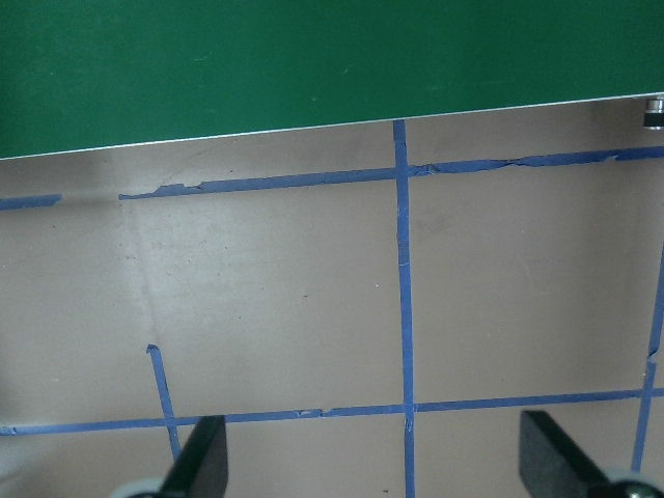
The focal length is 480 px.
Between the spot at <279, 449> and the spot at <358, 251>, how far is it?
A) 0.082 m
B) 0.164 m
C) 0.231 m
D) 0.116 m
C) 0.231 m
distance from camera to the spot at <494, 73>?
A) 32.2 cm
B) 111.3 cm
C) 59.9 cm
A) 32.2 cm
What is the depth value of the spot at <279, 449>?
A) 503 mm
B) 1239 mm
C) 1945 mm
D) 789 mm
A) 503 mm
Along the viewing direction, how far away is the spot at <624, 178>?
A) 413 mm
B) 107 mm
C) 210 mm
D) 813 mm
A) 413 mm
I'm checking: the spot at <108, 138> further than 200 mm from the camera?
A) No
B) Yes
B) Yes
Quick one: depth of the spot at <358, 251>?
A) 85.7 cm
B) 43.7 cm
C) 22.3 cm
B) 43.7 cm
